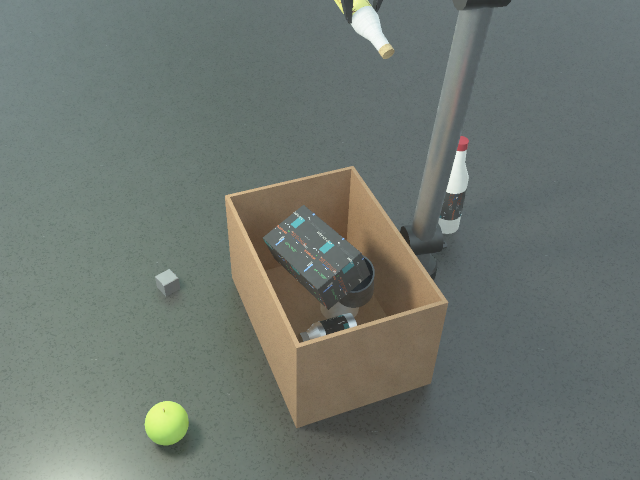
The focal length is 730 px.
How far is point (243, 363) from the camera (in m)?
1.339
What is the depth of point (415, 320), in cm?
116.4
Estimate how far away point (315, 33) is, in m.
2.262
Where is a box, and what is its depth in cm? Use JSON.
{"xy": [317, 256], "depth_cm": 123.3}
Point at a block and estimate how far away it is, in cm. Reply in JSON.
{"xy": [167, 282], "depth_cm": 143.7}
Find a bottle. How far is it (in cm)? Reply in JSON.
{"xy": [455, 191], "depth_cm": 152.4}
